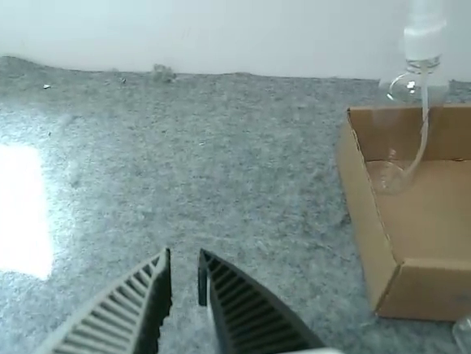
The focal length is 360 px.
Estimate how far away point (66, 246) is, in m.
0.283
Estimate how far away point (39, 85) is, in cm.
48.8
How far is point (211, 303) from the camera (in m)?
0.104
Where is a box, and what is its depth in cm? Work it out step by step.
Location: (373, 211)
Endpoints: (404, 107), (404, 318)
Size in pixels = 318 - 107 = 211 px
Actual size ≈ 13.9 cm
Depth = focal length × actual size / size in pixels = 360 × 13.9 / 211 = 23.7 cm
